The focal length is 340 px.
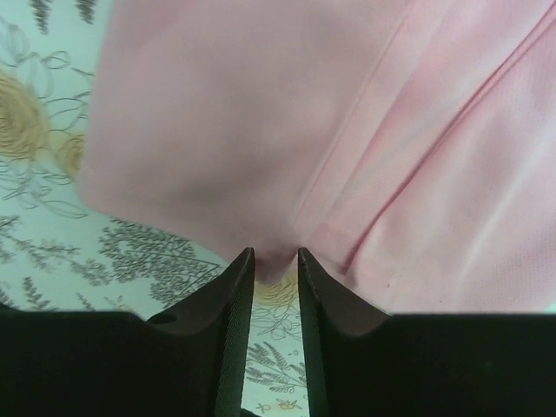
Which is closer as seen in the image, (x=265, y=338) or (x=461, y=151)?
(x=461, y=151)

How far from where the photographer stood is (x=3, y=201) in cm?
16.9

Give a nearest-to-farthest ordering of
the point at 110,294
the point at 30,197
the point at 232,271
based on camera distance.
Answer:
the point at 232,271 → the point at 30,197 → the point at 110,294

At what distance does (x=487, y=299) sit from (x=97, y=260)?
0.21 metres

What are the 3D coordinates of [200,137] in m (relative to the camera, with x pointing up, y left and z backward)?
(0.033, 0.034, -0.150)

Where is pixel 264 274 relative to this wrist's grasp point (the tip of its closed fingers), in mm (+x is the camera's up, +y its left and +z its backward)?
(-14, 6, -30)

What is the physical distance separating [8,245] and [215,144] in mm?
131

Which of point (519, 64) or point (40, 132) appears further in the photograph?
point (40, 132)

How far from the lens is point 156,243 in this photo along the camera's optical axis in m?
0.18

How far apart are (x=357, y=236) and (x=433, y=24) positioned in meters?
0.09

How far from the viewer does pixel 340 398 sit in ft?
0.20

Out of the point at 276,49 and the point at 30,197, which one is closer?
the point at 276,49

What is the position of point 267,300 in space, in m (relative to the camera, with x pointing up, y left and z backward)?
(-0.049, 0.006, -0.192)

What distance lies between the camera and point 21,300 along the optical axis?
0.654 ft

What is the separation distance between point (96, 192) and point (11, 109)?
49mm

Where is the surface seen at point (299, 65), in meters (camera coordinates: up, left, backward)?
(0.058, -0.008, -0.135)

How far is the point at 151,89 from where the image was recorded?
0.14 meters

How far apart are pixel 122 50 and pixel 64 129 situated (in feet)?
0.15

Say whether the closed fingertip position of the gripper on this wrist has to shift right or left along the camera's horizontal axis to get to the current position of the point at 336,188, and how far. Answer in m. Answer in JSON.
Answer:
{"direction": "right", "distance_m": 0.028}

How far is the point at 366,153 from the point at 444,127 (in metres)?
0.03

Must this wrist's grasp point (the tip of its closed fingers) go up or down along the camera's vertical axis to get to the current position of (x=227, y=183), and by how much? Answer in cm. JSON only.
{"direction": "up", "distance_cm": 3.2}

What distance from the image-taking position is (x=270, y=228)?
166mm

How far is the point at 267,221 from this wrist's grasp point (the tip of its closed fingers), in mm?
22

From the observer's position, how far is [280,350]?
210mm

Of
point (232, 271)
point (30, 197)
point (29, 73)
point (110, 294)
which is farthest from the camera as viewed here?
point (110, 294)

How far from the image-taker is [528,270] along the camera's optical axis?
17.5 centimetres

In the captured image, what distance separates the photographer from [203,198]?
16.3 centimetres
